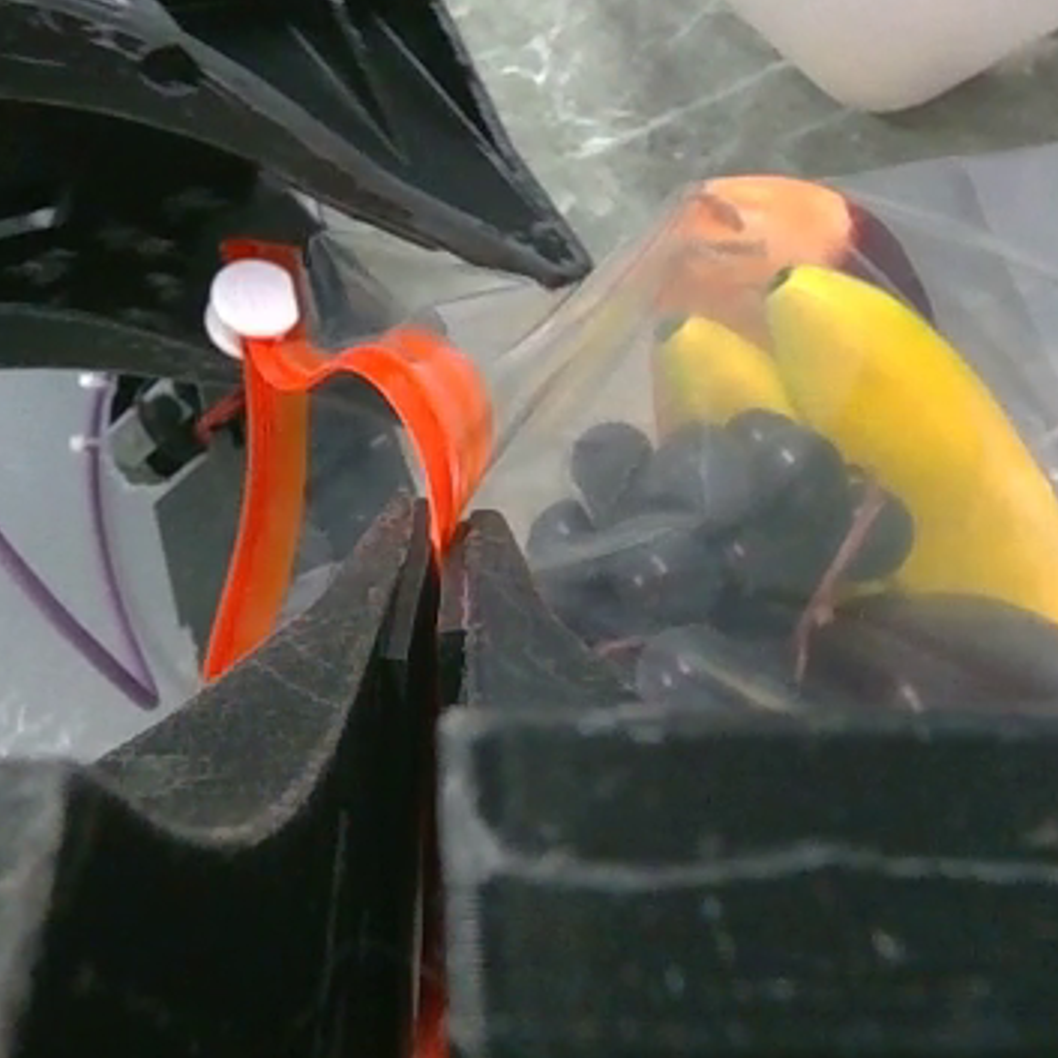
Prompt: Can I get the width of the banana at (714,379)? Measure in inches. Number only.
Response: 0.9

